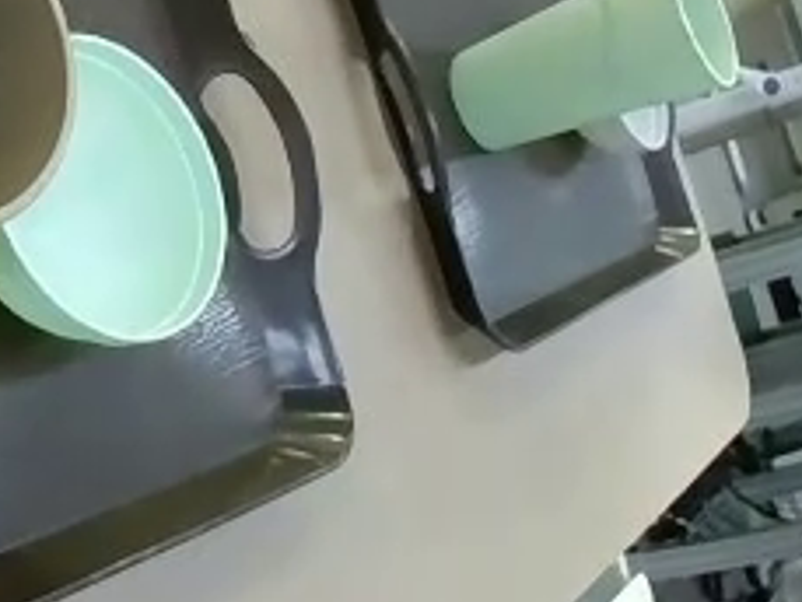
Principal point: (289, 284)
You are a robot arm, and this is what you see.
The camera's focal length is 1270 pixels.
Operator: pos of the sage green tumbler relative to cam, x right, y down, z forward, in inches
Robot: (7.8, -5.4, 26.6)
